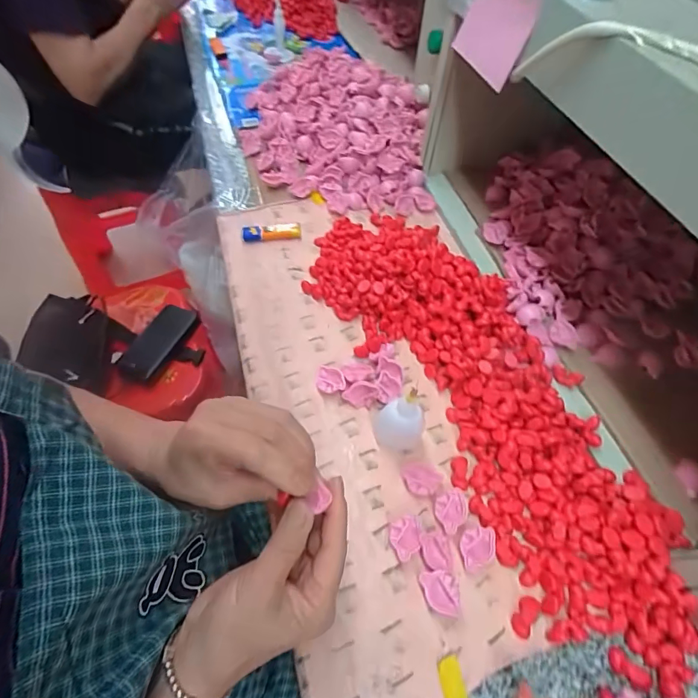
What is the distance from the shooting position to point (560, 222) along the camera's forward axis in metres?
0.521

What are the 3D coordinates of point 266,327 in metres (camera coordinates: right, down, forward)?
(-0.098, -0.025, 0.477)

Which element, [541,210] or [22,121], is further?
[22,121]

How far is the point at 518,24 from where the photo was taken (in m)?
0.347

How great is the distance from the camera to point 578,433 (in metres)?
0.400

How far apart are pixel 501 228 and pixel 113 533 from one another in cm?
54.2

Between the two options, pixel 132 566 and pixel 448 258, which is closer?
pixel 132 566

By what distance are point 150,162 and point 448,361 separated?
39.83 inches

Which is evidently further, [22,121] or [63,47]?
[22,121]

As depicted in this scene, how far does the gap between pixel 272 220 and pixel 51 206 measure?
83.5 cm

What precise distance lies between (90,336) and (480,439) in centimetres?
72.3

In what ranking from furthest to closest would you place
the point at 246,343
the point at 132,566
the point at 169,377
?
the point at 169,377, the point at 246,343, the point at 132,566

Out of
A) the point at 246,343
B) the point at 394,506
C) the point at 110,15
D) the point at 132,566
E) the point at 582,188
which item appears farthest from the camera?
the point at 110,15

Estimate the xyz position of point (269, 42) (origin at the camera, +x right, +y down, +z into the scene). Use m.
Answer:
(-0.185, -0.711, 0.934)

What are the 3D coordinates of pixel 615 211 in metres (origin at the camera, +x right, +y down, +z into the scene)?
(0.332, -0.171, 0.500)

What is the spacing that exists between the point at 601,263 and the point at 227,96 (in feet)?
2.392

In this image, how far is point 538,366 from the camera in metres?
0.434

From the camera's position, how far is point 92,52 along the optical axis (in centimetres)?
81.1

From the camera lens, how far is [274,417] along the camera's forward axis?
28.3cm

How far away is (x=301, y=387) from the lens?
43.5 cm

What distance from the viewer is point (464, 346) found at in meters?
0.438

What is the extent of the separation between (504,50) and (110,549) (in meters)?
0.501

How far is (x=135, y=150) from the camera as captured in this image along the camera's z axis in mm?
1011
